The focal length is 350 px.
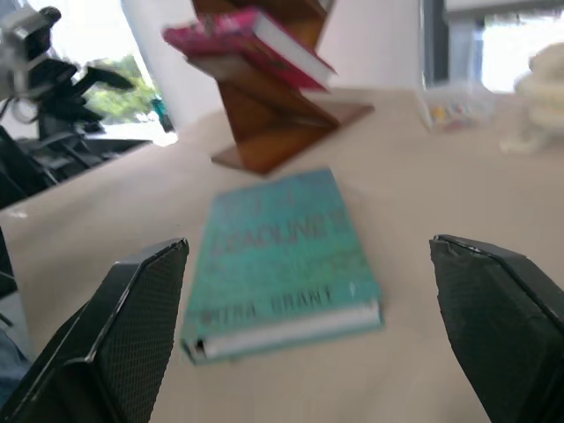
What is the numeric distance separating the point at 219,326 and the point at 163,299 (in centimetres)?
19.9

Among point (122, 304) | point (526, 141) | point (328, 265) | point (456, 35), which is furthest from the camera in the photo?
point (456, 35)

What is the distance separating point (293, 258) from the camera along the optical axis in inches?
12.60

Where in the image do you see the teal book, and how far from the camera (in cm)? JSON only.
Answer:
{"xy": [282, 256], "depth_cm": 32.7}

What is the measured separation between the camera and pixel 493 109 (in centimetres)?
48.9

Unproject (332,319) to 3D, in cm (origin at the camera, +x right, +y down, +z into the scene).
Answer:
(4.1, 8.1, 26.0)

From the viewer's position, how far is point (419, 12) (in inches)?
32.68

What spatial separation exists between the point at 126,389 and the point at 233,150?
1.914 ft

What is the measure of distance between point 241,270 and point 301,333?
3.41 inches

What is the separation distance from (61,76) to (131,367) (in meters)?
0.524

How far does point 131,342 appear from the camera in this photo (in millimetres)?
66

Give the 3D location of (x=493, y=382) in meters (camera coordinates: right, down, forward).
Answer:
(0.045, 0.035, 0.071)

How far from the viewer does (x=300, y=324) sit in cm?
26.2

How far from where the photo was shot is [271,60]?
1.490 ft

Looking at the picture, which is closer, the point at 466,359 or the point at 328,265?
the point at 466,359

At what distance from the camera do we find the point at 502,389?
0.068 m

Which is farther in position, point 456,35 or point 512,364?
point 456,35

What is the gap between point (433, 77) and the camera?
85.5 cm
